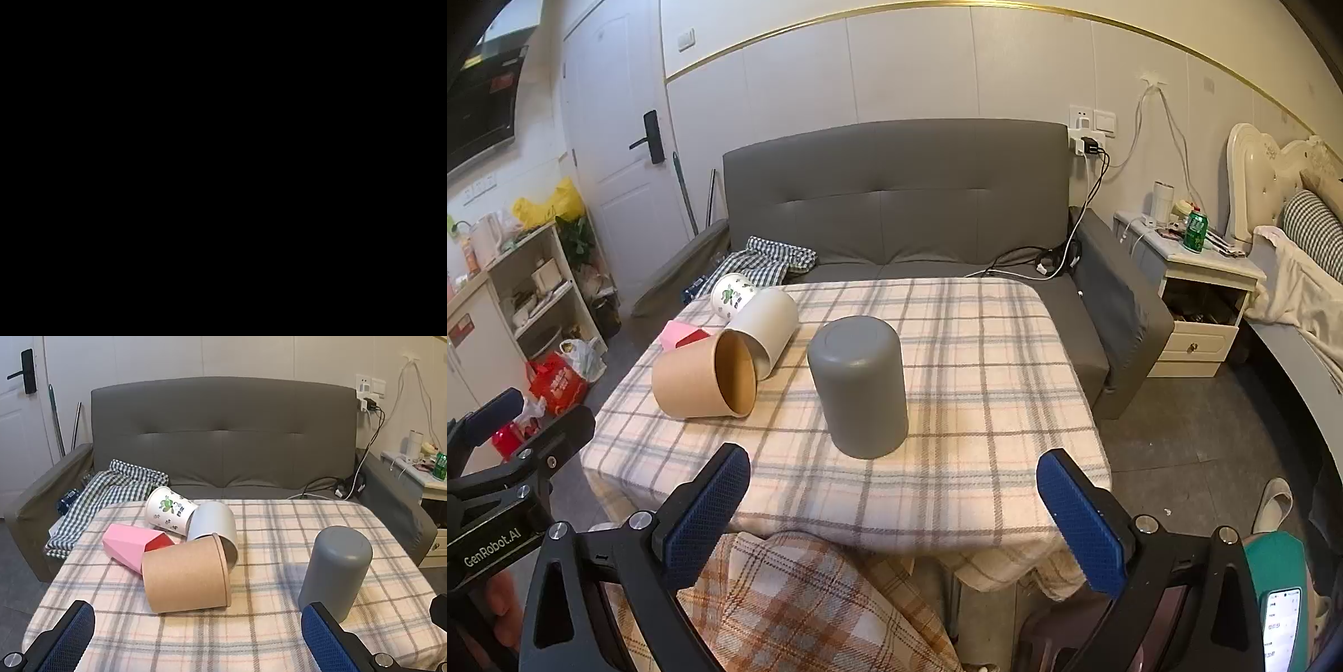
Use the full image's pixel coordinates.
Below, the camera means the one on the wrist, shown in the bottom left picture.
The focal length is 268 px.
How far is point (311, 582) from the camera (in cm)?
27.5
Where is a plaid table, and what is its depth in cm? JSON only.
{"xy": [250, 636], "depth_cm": 27.7}
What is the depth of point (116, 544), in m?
0.363
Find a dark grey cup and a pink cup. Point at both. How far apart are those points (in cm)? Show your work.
Dark grey cup: at (335, 571), depth ≈ 24.3 cm
Pink cup: at (131, 545), depth ≈ 34.4 cm
Difference in the image plane ≈ 22.7 cm
Depth difference = 34.4 − 24.3 = 10.1 cm
Distance = √(difference in the image plane² + depth difference²) = √(22.7² + 10.1²) = 24.8 cm
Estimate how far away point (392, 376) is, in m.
0.854
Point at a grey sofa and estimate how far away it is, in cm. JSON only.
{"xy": [224, 440], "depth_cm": 103.2}
